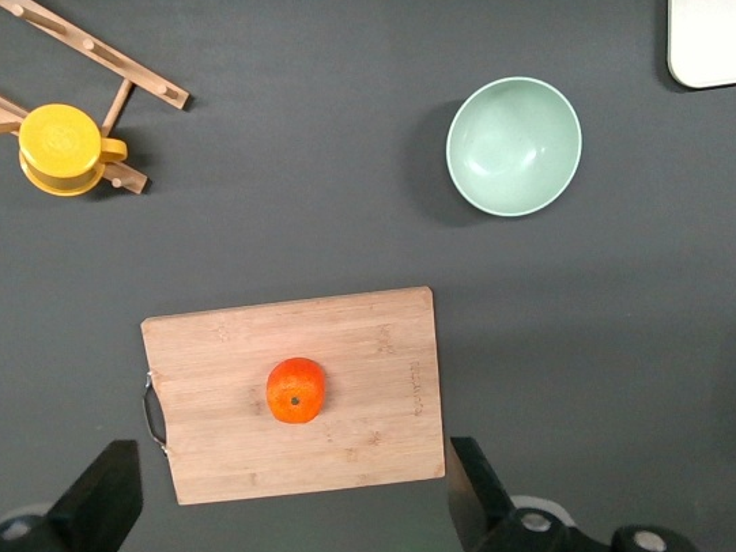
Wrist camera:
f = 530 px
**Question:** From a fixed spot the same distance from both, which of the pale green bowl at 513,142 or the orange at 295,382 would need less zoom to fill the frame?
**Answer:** The pale green bowl.

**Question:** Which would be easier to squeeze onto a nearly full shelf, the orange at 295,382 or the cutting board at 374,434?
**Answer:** The orange.

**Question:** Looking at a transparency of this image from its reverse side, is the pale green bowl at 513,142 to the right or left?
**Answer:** Left.

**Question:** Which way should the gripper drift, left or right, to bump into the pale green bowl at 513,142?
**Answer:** Right.

